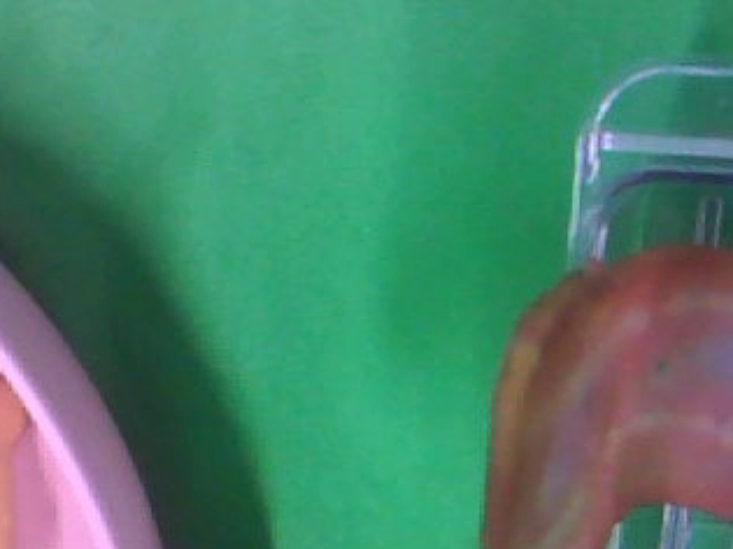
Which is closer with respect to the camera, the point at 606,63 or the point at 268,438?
the point at 606,63

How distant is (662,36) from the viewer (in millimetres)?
186

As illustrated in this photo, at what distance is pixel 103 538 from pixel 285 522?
0.04 metres

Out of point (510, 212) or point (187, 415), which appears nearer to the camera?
point (510, 212)

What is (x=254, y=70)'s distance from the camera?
207 mm

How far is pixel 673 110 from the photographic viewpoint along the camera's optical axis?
188 millimetres

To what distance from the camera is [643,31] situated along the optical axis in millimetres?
187

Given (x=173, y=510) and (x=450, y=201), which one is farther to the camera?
(x=173, y=510)

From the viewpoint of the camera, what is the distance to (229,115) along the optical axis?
0.21 m

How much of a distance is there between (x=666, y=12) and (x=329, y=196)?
0.210 ft

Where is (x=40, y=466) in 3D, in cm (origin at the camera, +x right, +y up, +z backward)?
(-6.1, -3.6, -22.0)

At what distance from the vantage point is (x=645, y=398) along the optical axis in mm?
177

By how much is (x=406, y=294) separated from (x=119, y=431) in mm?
63

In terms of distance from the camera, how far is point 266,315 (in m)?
0.21

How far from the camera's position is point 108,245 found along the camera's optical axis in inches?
8.57

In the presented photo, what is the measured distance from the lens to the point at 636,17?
0.19 m

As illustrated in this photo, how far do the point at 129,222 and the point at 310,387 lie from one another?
1.78 inches

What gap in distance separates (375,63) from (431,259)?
3.5 cm

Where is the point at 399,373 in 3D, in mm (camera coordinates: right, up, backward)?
(6, -18, -207)

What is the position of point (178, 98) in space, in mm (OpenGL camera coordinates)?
(-34, 31, -211)
